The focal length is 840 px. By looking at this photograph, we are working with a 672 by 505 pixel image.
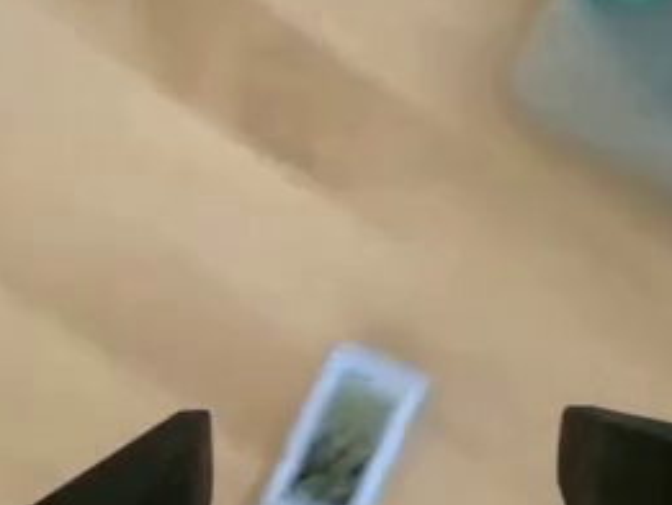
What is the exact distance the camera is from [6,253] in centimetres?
29.1

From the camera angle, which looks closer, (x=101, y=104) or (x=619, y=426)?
(x=619, y=426)

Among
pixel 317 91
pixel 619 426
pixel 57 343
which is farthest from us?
pixel 317 91

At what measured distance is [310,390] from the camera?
11.77 inches

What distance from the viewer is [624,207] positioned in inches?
12.78

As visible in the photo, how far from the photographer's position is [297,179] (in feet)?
1.014

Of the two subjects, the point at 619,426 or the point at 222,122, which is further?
the point at 222,122

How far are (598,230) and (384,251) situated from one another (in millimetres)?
83

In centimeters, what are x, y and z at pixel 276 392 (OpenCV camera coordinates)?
(-2.1, 5.0, 29.7)

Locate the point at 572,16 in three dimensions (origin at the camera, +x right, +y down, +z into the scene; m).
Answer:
(0.070, -0.070, 0.255)

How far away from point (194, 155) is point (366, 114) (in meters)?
0.066

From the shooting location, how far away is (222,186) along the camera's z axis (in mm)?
305

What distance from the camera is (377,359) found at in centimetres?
30.3

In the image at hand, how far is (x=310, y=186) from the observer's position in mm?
309

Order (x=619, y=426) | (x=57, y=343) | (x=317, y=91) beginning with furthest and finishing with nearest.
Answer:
(x=317, y=91), (x=57, y=343), (x=619, y=426)

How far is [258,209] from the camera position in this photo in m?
0.306

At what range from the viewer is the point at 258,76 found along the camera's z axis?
0.313m

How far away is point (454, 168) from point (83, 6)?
148 mm

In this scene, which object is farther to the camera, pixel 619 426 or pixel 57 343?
pixel 57 343

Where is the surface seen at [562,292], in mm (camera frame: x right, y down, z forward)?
(85, 15, 317)

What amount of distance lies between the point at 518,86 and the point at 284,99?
87 millimetres

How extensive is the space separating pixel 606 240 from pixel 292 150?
0.406ft

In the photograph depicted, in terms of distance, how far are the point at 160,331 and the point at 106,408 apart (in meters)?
0.033
